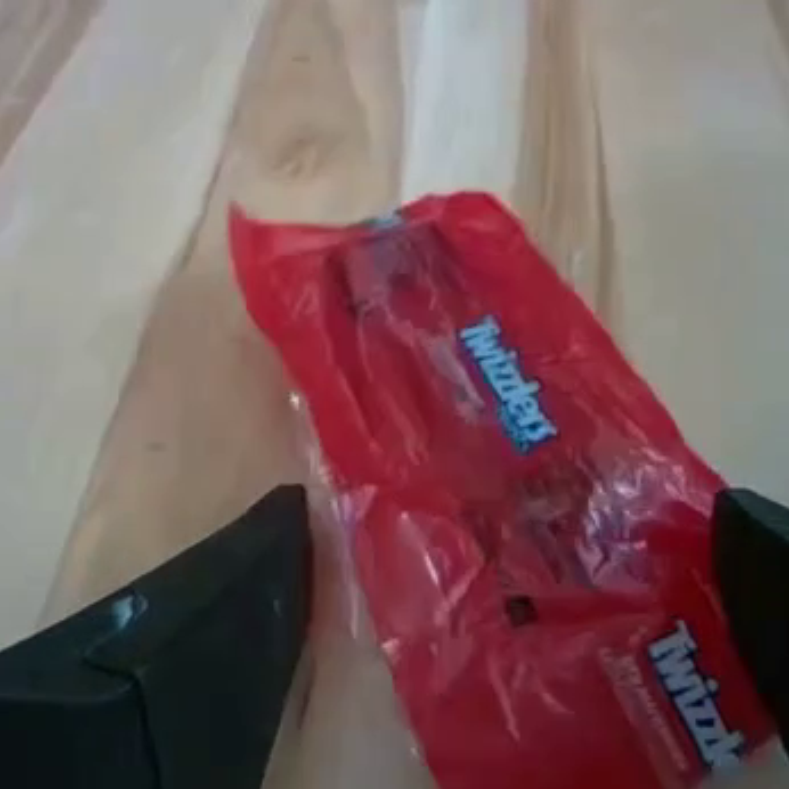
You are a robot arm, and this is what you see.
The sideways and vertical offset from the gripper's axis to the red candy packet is 0.2 centimetres to the left and 1.0 centimetres up.
